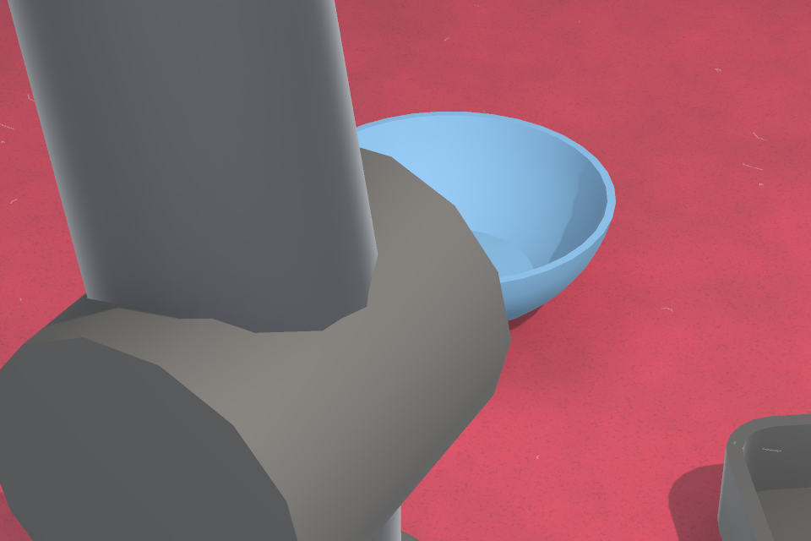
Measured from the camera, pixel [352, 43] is 32.5 in away.
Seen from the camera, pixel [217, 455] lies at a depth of 14.4 in.
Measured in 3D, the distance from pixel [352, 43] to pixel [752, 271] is 9.6 in.
